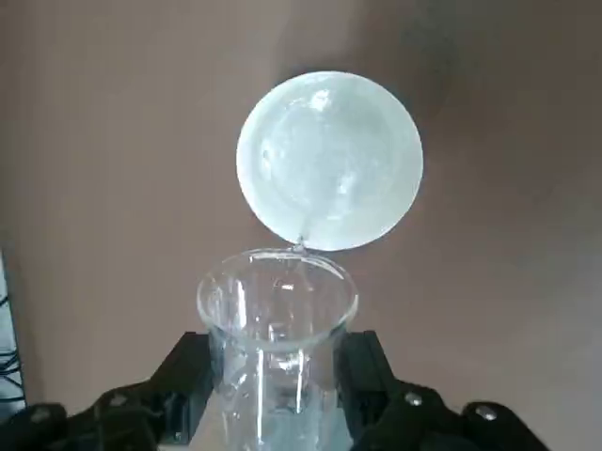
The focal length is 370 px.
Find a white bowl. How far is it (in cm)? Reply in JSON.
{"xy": [329, 150], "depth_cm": 25.4}
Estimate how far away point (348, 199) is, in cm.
26.5
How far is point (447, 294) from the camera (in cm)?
31.9
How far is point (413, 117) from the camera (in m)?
0.255
